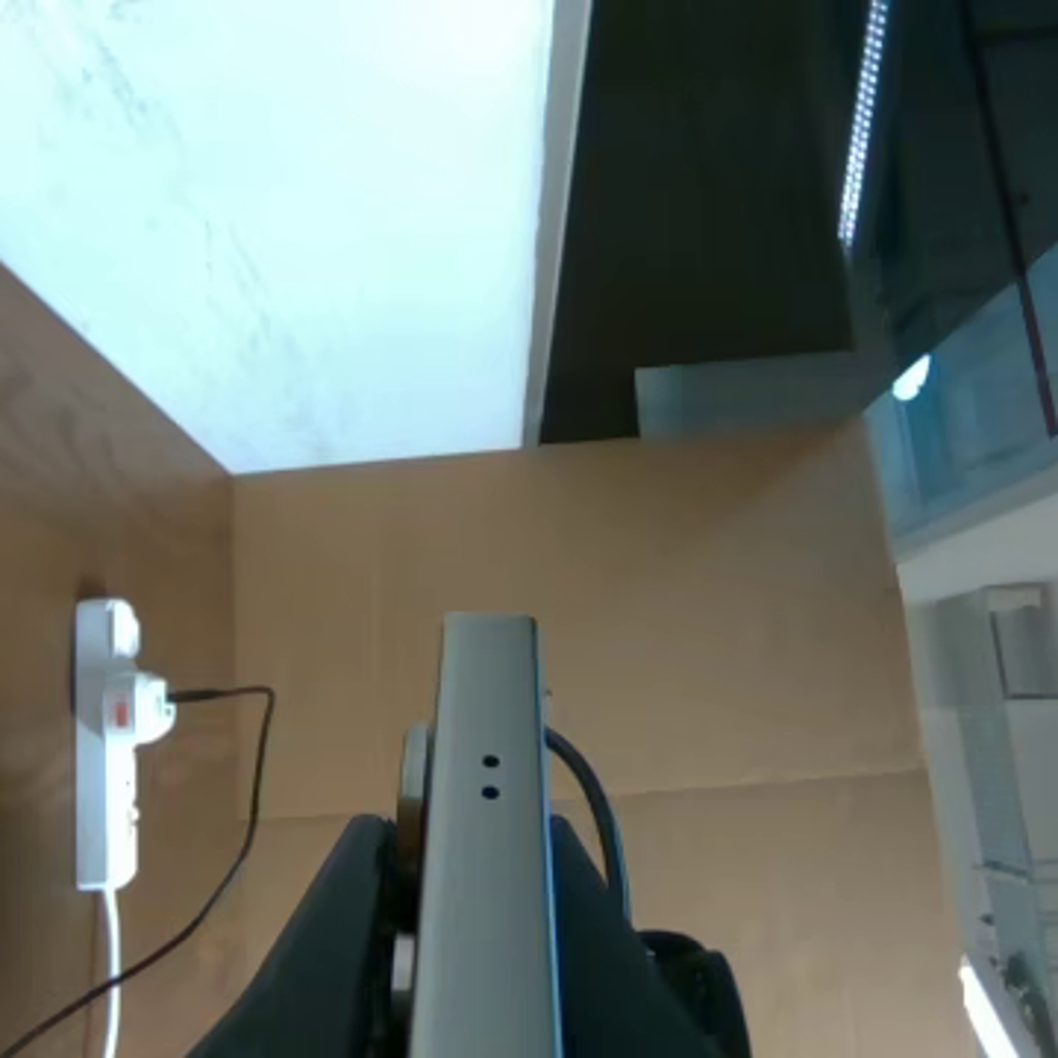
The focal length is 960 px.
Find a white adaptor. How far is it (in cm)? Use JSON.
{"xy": [121, 709], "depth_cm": 67.3}
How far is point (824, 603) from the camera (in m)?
1.07
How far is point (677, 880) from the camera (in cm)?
102.8
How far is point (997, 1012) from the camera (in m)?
2.90
